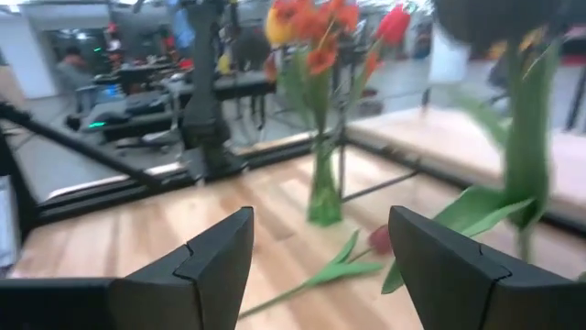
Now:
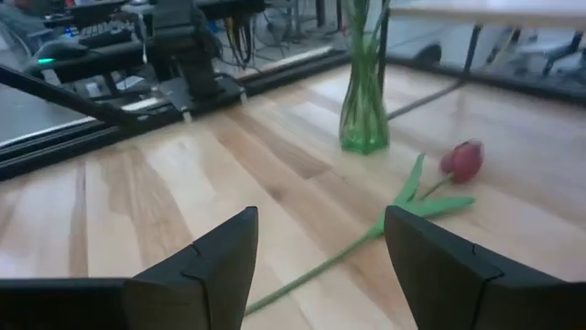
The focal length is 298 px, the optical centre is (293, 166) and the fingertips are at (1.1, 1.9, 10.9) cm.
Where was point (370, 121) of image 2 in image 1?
[327, 200]
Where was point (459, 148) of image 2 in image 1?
[380, 228]
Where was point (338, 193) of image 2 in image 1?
[296, 254]
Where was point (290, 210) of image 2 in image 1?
[260, 263]
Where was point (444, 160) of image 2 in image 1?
[370, 236]
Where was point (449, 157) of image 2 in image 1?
[373, 234]
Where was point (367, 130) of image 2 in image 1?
[325, 207]
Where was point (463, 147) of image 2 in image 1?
[383, 227]
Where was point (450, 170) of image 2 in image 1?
[373, 244]
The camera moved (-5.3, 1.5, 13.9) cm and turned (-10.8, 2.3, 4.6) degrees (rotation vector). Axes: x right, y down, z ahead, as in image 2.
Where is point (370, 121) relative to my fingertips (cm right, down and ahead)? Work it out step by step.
Same point in image 1: (327, 200)
Lens distortion: small
Corrected for the turn = (327, 200) rotated by (10.8, -2.3, -4.6) degrees = (315, 141)
Shift in x = 315 - 370 = -55 px
Pixels from centre = 315 - 293 = 22 px
Depth = (focal length × move right - pixels from centre × move ahead) / shift = (298 × (-5.3) - 22 × 13.9) / (-55) = (-1579.4 - 305.8) / (-55) = -1885.2 / (-55) = 34.3 cm
Right of the camera = (x - centre x) × depth / focal length = (370 - 293) × 34.3 / 298 = 8.9 cm
Down from the camera = (y - centre y) × depth / focal length = (121 - 166) × 34.3 / 298 = -5.2 cm
Offset = (right, down, depth) - fingertips = (8.9, -5.2, 34.3) - (1.1, 1.9, 10.9) = (7.8, -7.1, 23.4) cm
Between the fingers? no
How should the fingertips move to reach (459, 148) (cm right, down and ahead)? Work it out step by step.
Same point in image 1: (380, 228)
Lens distortion: small
Corrected for the turn = (380, 228) rotated by (10.8, -2.3, -4.6) degrees = (368, 164)
Shift in x = 368 - 459 = -91 px
Pixels from centre = 368 - 293 = 75 px
Depth = (focal length × move right - pixels from centre × move ahead) / shift = (298 × (-5.3) - 75 × 13.9) / (-91) = (-1579.4 - 1042.5) / (-91) = -2621.9 / (-91) = 28.8 cm
Right of the camera ≈ 16.2 cm
Down from the camera ≈ -1.8 cm
Offset = (right, down, depth) - fingertips = (16.2, -1.8, 28.8) - (1.1, 1.9, 10.9) = (15.1, -3.7, 17.9) cm
Between the fingers? no
